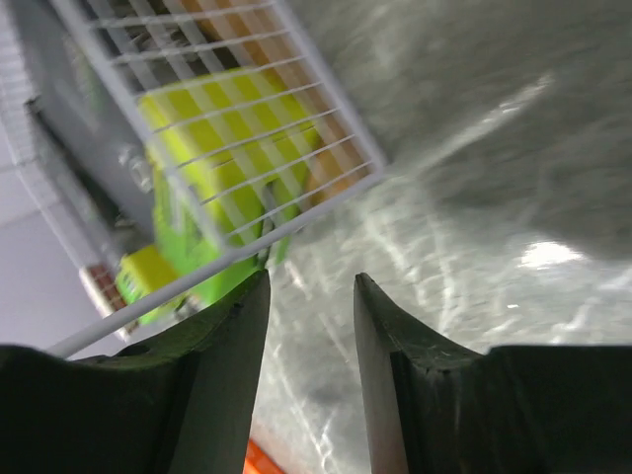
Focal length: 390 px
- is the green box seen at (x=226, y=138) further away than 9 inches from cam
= No
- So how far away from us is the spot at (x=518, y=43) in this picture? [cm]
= 11.0
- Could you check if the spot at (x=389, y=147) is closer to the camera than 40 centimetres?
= Yes
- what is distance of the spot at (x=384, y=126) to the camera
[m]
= 0.155
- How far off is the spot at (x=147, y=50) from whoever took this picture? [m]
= 0.128
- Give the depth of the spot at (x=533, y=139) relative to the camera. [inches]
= 4.7
